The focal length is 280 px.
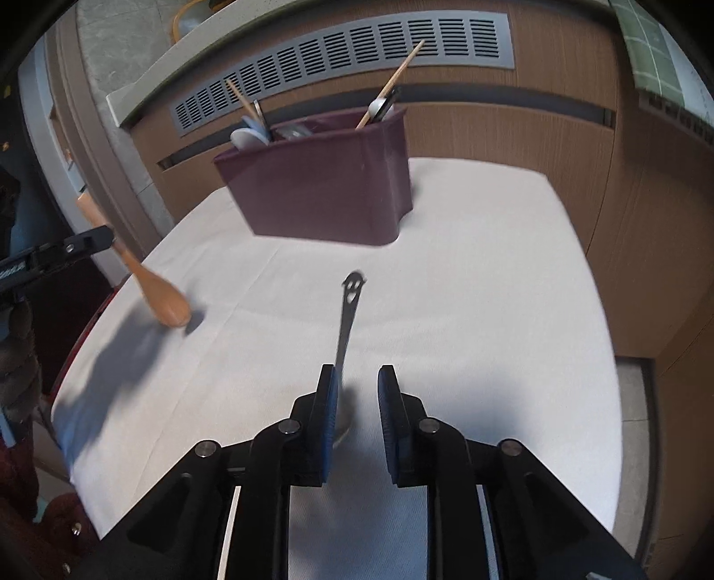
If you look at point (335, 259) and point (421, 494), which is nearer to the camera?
point (421, 494)

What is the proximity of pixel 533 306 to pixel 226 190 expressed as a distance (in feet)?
1.739

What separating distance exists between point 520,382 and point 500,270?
9.0cm

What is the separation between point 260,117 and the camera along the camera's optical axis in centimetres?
24.4

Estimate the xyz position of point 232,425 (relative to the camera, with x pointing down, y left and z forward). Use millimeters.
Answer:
(78, 78, 149)

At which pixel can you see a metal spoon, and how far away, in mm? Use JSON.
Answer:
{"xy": [350, 307], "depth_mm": 193}

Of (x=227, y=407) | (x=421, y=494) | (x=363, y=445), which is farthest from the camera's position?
(x=227, y=407)

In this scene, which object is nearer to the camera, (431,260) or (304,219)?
(431,260)

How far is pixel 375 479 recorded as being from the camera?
116 mm

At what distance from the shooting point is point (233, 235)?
0.317 meters

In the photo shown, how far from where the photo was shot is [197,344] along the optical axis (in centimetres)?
20.2

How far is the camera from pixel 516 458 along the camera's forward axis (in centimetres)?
6.0

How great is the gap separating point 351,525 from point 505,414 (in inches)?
3.81

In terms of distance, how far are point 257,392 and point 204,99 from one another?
0.500 m

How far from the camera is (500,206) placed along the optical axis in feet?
0.789

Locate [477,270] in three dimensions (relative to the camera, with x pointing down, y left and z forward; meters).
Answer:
(-0.025, -0.092, 0.192)

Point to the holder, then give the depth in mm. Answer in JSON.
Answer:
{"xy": [321, 196], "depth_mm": 212}

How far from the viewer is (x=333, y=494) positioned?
0.113 m

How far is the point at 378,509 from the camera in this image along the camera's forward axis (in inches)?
4.10
